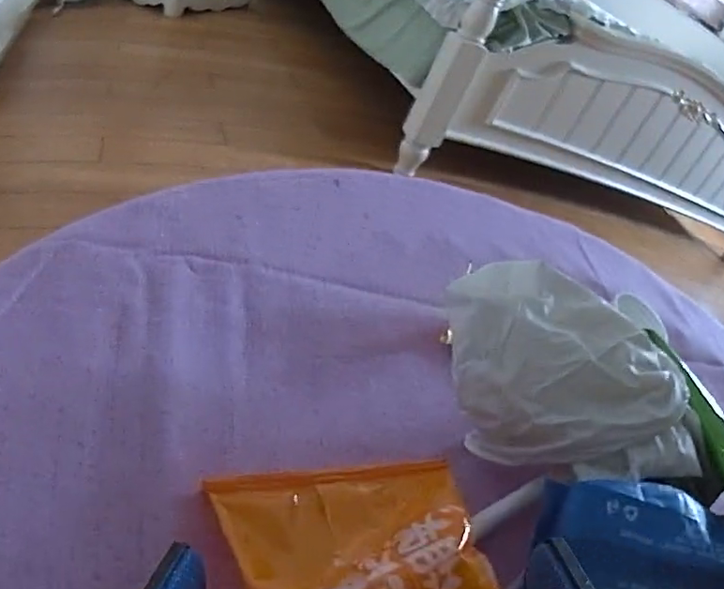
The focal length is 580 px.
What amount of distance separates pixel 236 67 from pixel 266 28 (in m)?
0.550

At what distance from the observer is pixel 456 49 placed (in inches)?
52.82

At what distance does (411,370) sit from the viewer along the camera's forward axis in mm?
199

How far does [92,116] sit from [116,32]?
2.363ft

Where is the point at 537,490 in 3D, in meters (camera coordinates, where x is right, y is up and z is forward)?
(0.059, -0.064, 0.179)

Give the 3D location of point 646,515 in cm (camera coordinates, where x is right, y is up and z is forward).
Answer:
(8.0, -5.8, 13.9)

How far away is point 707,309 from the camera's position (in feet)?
6.121

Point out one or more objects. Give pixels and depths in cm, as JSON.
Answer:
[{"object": "purple cloth", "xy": [55, 406], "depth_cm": 14.0}, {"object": "crumpled white bag", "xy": [553, 379], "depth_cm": 16.8}, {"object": "blue packet", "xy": [646, 548], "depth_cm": 13.3}, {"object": "white bed", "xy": [542, 58], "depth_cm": 143.7}]

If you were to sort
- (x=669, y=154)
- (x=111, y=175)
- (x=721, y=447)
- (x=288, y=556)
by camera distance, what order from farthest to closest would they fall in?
(x=669, y=154) → (x=111, y=175) → (x=721, y=447) → (x=288, y=556)

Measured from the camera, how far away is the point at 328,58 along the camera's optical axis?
219.2 cm

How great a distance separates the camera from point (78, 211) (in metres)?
1.079

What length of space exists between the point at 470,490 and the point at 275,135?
1491 mm

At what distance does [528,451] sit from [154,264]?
13.8 centimetres

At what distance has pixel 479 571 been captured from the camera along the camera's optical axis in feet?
0.394

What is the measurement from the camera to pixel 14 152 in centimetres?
116.1

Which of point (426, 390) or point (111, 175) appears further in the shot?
point (111, 175)

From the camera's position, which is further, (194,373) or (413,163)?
(413,163)

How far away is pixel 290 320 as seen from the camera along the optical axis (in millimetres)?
194
